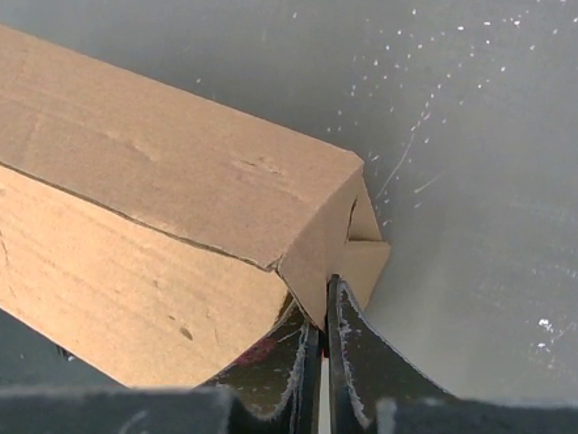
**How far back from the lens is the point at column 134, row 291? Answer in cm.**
about 14.9 centimeters

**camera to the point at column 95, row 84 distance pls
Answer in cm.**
about 15.1 centimeters

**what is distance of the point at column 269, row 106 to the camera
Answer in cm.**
about 34.1 centimeters

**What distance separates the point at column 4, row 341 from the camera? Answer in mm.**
about 393 millimeters

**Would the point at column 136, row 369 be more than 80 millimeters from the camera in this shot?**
yes

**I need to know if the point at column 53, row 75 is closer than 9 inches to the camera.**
yes

